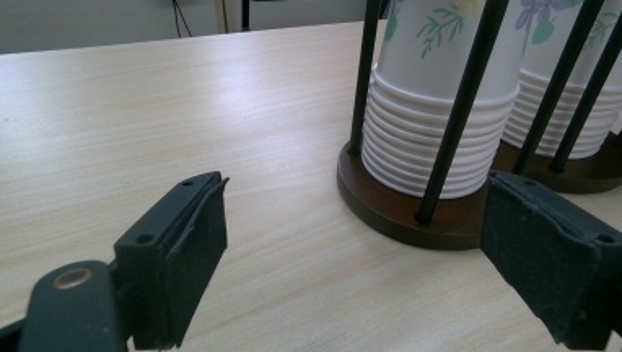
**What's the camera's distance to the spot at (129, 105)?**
The camera is separated from the spot at (129, 105) by 29.1 cm.

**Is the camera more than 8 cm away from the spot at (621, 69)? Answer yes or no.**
Yes.

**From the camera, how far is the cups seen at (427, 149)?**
The cups seen at (427, 149) lies at roughly 16.6 cm from the camera.

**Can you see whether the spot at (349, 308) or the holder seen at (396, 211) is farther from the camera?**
As for the spot at (349, 308) and the holder seen at (396, 211), the farther away is the holder seen at (396, 211).

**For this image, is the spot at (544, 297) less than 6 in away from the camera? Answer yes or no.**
Yes.

